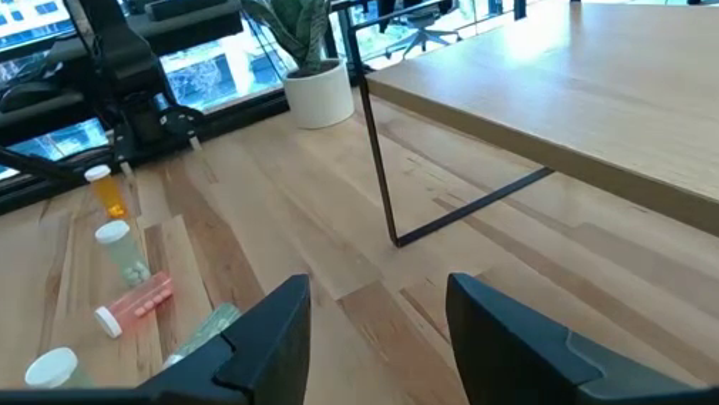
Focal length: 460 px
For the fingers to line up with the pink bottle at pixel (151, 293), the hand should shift 0.174 meters to the left.
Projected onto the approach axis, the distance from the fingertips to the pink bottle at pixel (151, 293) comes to 0.247 meters.
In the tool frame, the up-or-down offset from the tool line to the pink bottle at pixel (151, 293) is 0.144 meters down.
